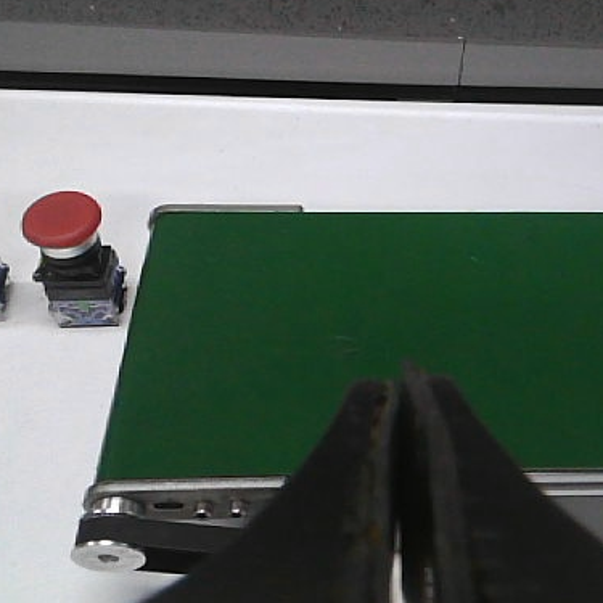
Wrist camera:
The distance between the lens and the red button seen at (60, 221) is 398 millimetres.
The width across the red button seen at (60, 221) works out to 37 millimetres.
